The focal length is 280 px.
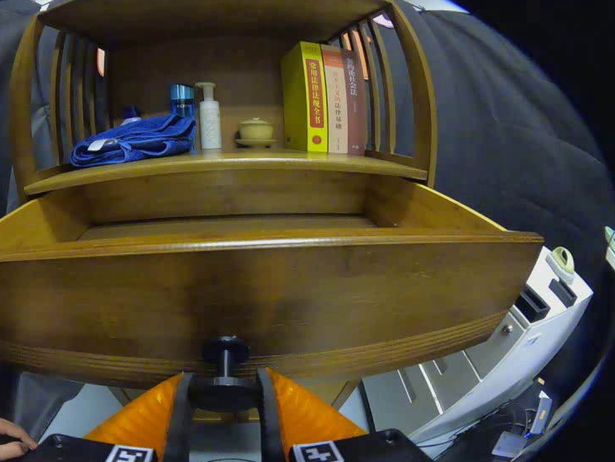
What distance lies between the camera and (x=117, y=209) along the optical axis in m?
0.369

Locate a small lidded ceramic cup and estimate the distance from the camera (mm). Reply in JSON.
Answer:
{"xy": [255, 131], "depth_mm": 537}

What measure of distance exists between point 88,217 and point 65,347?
349 millimetres

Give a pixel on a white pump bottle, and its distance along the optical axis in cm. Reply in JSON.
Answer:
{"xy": [209, 117], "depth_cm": 53.0}

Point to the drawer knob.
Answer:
(224, 374)

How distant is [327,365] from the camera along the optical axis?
0.149 metres

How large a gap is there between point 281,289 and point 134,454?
99 mm

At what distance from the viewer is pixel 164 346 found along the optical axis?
0.121 meters

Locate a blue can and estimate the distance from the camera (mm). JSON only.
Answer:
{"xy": [181, 100], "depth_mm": 480}

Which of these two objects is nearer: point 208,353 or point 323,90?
point 208,353

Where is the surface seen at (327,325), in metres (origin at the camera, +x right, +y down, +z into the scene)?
(0.013, 0.057, 0.142)

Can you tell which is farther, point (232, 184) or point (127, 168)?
point (232, 184)

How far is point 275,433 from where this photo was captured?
0.223 feet

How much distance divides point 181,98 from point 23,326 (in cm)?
55.8

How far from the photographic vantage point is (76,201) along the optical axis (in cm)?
31.8

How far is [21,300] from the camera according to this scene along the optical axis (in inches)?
3.36

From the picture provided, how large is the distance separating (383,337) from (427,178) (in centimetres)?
28.4

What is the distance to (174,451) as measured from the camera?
0.162 feet

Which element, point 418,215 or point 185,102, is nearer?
point 418,215

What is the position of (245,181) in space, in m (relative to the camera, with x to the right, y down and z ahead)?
(-0.091, -0.089, 0.412)

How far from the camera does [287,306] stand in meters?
0.129

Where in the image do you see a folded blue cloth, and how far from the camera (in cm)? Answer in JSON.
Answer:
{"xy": [134, 142], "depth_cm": 31.8}
